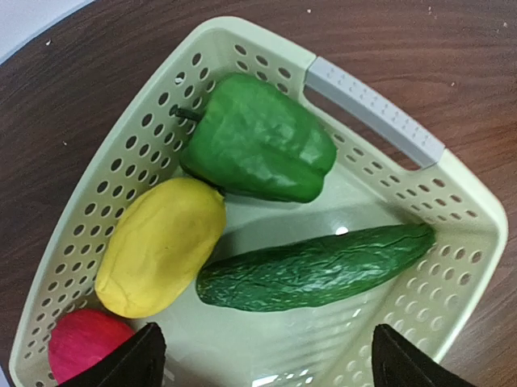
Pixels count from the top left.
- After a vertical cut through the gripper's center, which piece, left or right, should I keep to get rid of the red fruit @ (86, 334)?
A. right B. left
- A.
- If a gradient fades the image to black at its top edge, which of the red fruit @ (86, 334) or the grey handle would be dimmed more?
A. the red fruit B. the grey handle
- B.
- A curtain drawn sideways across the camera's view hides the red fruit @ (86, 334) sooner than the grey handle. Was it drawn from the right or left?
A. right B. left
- B.
